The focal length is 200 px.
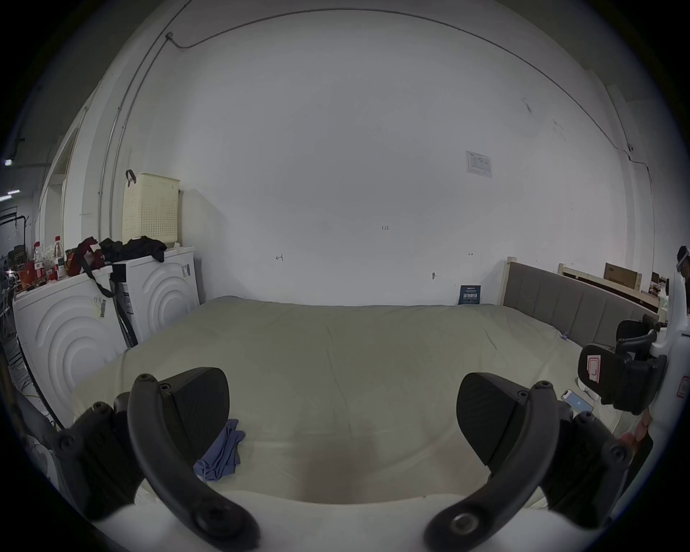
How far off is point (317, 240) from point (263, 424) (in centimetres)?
99.4

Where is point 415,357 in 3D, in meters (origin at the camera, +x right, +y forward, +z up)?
(0.251, 0.663, -0.287)

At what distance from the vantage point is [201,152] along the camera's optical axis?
41.34 inches

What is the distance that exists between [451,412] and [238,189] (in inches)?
59.24

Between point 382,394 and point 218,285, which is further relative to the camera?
point 218,285

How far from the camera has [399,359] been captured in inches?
25.83

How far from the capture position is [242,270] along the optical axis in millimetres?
1229

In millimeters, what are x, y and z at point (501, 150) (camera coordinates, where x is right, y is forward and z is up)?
(1142, 1010, 930)

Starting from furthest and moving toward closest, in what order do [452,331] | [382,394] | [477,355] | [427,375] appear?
[452,331] → [477,355] → [427,375] → [382,394]

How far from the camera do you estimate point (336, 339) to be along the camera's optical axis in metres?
0.784

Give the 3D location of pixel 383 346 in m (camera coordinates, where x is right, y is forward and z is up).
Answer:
(0.145, 0.738, -0.265)

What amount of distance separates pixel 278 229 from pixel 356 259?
0.510 meters

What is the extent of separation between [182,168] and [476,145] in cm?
214.0

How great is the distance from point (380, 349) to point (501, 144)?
1.641 metres

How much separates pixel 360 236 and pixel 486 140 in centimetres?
118.6

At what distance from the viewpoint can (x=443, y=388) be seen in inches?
19.63

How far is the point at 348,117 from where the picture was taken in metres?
1.018

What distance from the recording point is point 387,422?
399mm

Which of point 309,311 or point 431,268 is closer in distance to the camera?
point 309,311

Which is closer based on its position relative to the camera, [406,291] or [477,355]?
[477,355]

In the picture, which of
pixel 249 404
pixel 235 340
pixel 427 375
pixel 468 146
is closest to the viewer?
pixel 249 404

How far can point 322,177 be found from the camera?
110.9 cm

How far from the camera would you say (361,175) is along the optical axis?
1.104 m
